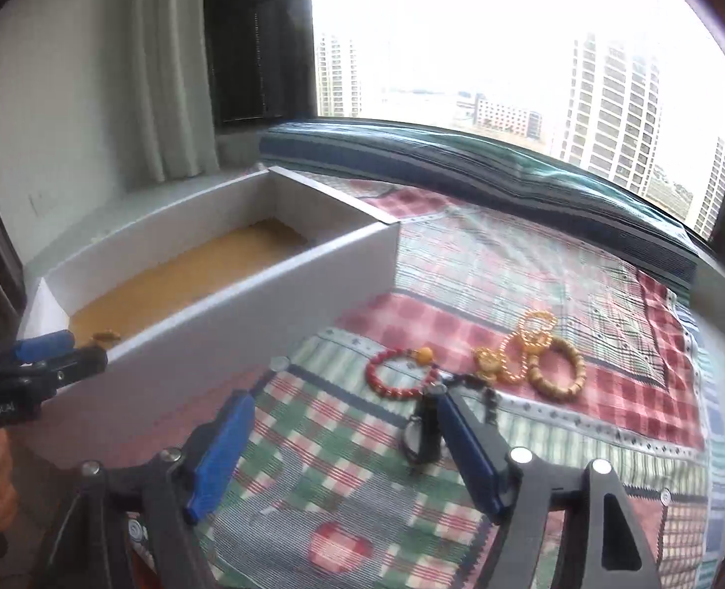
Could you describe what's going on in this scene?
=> Black robot grippers with blue pads reach over a patchwork cloth in checks of red, green and white, where several beaded pieces of jewellery lie. A long, open white box stands on the left. Behind it all, a big window looks out on tall apartment buildings under a bright sky.
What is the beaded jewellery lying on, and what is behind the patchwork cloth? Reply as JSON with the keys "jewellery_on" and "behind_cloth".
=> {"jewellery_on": "patchwork cloth", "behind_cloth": "window"}
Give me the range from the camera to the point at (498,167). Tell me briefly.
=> Roughly 0.543 meters from the viewpoint.
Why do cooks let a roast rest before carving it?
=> So it keeps more of its juices.
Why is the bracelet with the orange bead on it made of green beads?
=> It isn't; its beads are red.
